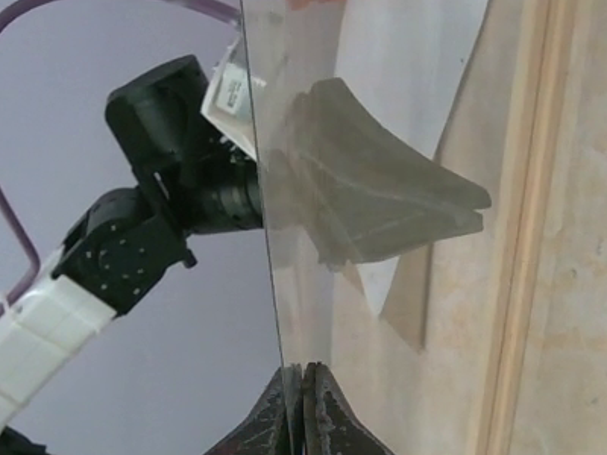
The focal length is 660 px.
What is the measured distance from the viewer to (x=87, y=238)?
44.8 cm

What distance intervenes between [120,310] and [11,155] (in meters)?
0.407

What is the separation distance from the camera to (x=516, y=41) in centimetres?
41.1

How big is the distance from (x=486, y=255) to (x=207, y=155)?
0.200 meters

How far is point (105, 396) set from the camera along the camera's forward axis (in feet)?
2.844

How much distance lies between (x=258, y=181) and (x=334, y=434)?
341mm

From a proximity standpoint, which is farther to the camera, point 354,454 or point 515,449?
point 515,449

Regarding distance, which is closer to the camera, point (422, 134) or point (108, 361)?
point (422, 134)

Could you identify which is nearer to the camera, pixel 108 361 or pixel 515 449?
pixel 515 449

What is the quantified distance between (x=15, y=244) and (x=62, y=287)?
398mm

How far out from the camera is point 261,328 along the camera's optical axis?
0.897 metres

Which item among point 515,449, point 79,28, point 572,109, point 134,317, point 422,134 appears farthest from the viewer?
point 134,317

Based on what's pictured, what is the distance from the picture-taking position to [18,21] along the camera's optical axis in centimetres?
75.9

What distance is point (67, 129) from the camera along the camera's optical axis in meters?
0.792

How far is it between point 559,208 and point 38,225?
640 millimetres

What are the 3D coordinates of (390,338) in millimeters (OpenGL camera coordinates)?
(86, -109, -634)

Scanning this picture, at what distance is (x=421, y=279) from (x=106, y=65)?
464 millimetres

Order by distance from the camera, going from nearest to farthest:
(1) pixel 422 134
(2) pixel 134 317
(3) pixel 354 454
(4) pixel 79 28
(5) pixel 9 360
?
(3) pixel 354 454
(5) pixel 9 360
(1) pixel 422 134
(4) pixel 79 28
(2) pixel 134 317

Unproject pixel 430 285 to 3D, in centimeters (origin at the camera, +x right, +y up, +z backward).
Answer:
(10.5, -4.9, -54.1)

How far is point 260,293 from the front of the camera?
34.81 inches

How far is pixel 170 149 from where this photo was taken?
0.431 meters

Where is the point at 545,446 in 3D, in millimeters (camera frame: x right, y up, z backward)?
(145, -131, -377)

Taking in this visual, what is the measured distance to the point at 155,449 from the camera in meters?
0.898
